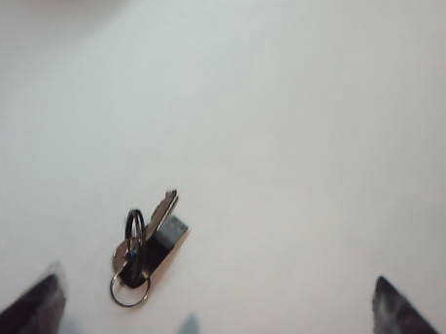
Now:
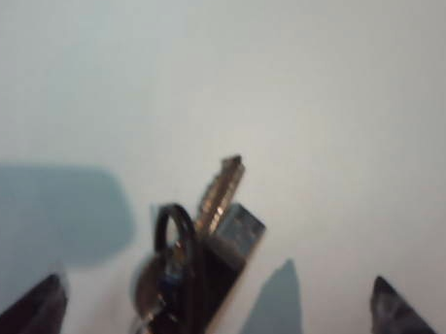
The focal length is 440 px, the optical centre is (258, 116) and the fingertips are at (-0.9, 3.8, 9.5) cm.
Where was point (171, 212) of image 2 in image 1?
[134, 217]
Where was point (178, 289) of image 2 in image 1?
[136, 257]
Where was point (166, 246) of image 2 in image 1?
[131, 236]
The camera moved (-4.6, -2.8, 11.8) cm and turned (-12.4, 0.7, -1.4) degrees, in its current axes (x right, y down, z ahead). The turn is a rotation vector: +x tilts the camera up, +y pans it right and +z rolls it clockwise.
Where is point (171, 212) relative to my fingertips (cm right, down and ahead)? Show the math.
Match in image 1: (134, 217)
Lens distortion: small
With the camera's turn undone = (134, 217) rotated by (12.4, -0.7, 1.4) degrees = (130, 117)
Parallax in y = 117 - 212 = -95 px
Pixels from centre = 117 - 116 = 1 px
Depth = (focal length * move down - pixels from centre * move ahead) / parallax = (440 * (-2.8) - 1 * 11.8) / (-95) = (-1232 - 11.8) / (-95) = -1243.8 / (-95) = 13.1 cm
Right of the camera = (x - centre x) * depth / focal length = (171 - 258) * 13.1 / 440 = -2.6 cm
Down from the camera = (y - centre y) * depth / focal length = (212 - 116) * 13.1 / 440 = 2.9 cm
Offset = (right, down, depth) - fingertips = (-2.6, 2.9, 13.1) - (-0.9, 3.8, 9.5) = (-1.7, -0.9, 3.6) cm
Is that point where the fingertips would close? no
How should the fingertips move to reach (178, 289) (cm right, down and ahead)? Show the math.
Match in image 1: (136, 257)
Lens distortion: small
With the camera's turn undone = (136, 257) rotated by (12.4, -0.7, 1.4) degrees = (133, 155)
Parallax in y = 155 - 289 = -134 px
Pixels from centre = 155 - 116 = 39 px
Depth = (focal length * move down - pixels from centre * move ahead) / parallax = (440 * (-2.8) - 39 * 11.8) / (-134) = (-1232 - 460.2) / (-134) = -1692.2 / (-134) = 12.6 cm
Right of the camera = (x - centre x) * depth / focal length = (178 - 258) * 12.6 / 440 = -2.3 cm
Down from the camera = (y - centre y) * depth / focal length = (289 - 116) * 12.6 / 440 = 5.0 cm
Offset = (right, down, depth) - fingertips = (-2.3, 5.0, 12.6) - (-0.9, 3.8, 9.5) = (-1.4, 1.2, 3.1) cm
Is that point where the fingertips would close? no
